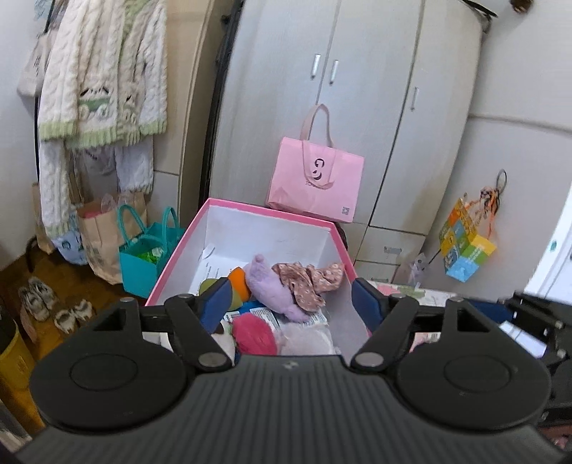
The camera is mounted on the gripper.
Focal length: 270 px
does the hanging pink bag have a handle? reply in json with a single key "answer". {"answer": "yes"}
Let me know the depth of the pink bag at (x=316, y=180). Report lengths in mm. 949
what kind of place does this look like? it looks like a room in a home, with tall white cabinets and clothes hanging on the left.
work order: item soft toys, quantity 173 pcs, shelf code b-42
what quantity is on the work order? 173 pcs
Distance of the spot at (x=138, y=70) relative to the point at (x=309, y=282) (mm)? 976
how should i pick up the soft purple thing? pinch it gently and lift straight up
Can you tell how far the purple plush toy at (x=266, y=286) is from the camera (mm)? 314
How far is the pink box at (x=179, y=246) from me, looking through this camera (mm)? 273
